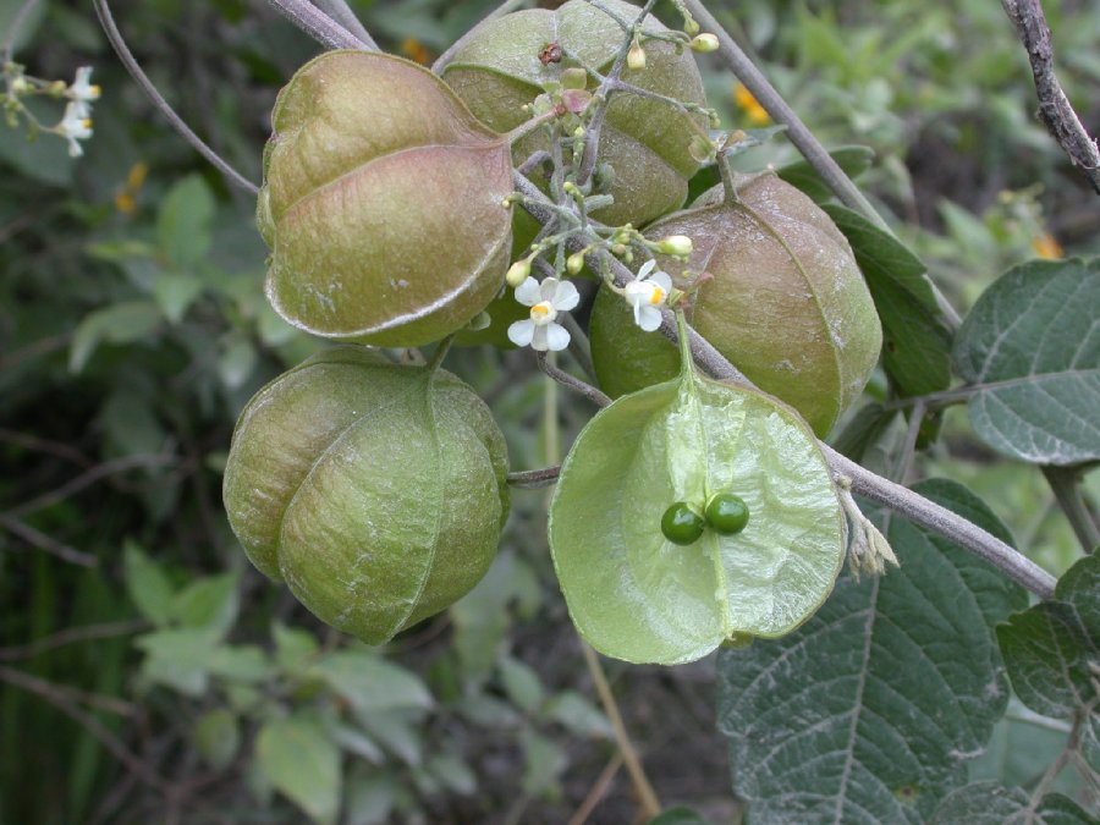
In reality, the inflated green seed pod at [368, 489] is 3.3 centimetres wide.
